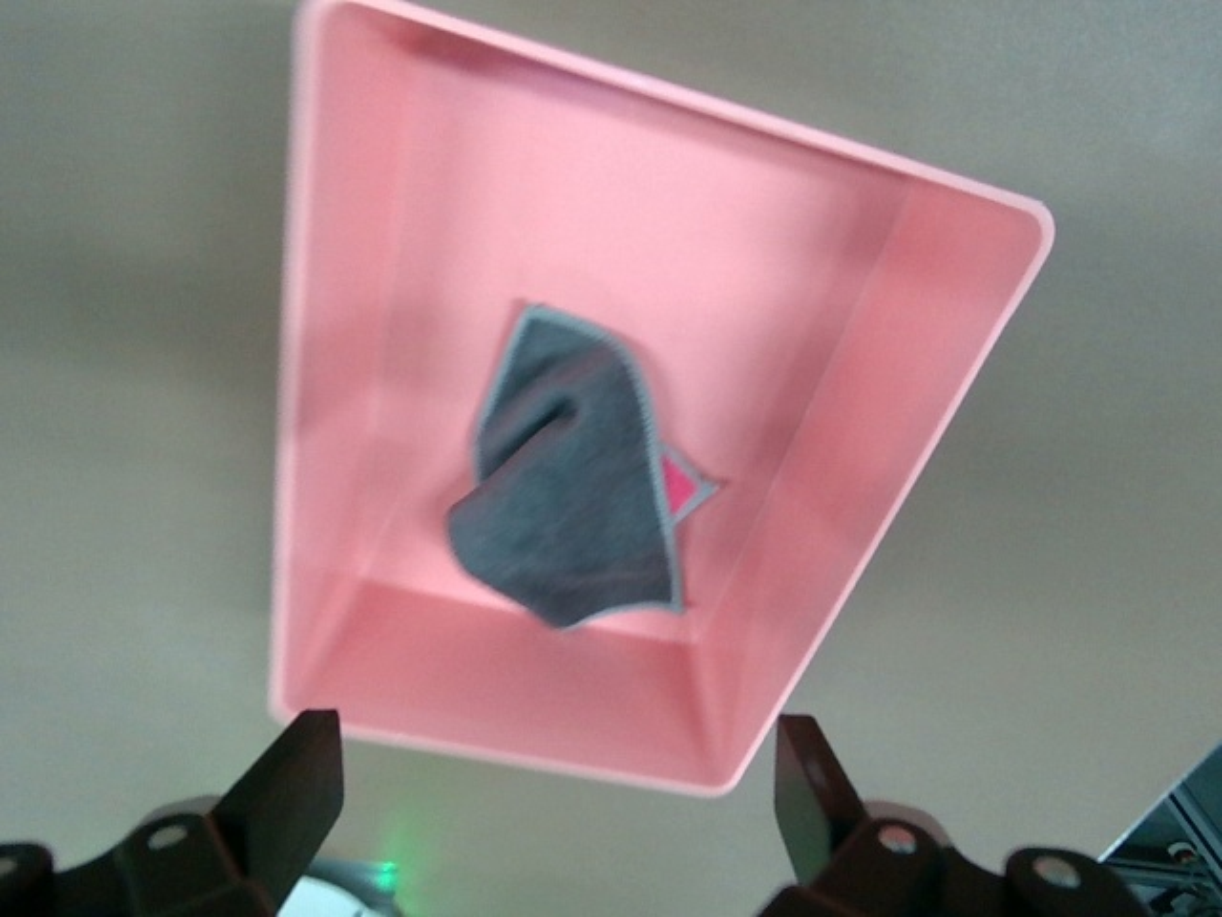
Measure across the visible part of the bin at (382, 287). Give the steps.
Physical span ≈ 24.2 cm
Edges: (284, 341), (885, 529)
Apparent span = √((885 − 284)² + (529 − 341)²) = 630 px
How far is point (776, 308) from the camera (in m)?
0.358
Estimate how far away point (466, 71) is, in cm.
30.2
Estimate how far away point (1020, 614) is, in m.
0.461
